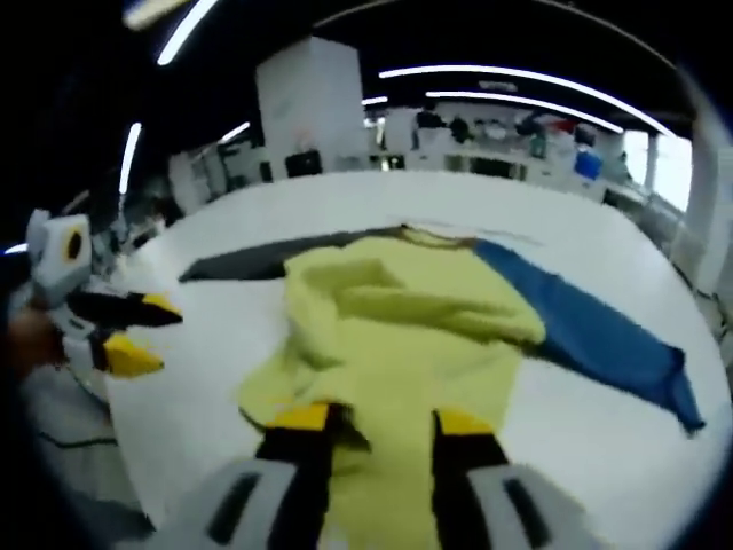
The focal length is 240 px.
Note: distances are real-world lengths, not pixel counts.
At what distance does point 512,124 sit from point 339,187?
602.9 centimetres

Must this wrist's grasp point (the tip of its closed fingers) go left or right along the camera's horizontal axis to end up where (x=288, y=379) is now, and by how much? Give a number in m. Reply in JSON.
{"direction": "left", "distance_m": 0.085}

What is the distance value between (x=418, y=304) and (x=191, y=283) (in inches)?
16.44

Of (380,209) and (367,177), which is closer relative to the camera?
(380,209)

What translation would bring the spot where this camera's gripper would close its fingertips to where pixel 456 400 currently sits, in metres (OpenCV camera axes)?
(0.045, 0.018, 0.025)

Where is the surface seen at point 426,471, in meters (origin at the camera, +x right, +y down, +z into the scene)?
(0.030, 0.106, 0.116)

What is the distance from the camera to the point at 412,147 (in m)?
2.097

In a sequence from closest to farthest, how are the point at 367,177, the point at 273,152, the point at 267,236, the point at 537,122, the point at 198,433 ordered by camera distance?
the point at 198,433
the point at 267,236
the point at 367,177
the point at 273,152
the point at 537,122

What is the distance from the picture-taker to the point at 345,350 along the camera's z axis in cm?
20.4

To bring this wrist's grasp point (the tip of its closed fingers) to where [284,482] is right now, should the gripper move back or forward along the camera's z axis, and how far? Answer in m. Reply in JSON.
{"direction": "back", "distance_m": 0.076}

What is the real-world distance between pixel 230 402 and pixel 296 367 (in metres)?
0.071

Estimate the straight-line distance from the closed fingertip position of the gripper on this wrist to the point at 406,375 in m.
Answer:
0.050

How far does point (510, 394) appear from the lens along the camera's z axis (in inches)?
5.82

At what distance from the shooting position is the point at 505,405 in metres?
0.141

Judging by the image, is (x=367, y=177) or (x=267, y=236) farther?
(x=367, y=177)

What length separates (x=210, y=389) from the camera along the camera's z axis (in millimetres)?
177

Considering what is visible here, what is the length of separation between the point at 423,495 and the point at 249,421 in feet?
0.457

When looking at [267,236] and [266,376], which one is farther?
[267,236]

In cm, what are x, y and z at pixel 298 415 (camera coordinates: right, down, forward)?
(-3.5, 5.3, 9.4)

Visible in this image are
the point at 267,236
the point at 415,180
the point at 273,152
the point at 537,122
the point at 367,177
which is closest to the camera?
the point at 267,236

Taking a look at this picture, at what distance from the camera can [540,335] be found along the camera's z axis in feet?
0.553

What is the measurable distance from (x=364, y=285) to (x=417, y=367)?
10.0 cm

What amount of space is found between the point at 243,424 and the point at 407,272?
0.692 feet

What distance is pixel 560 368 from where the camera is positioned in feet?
0.507

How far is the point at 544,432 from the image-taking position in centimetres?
11.7

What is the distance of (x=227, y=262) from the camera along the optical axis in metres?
0.394

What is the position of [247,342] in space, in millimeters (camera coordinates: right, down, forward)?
(-136, 48, 226)
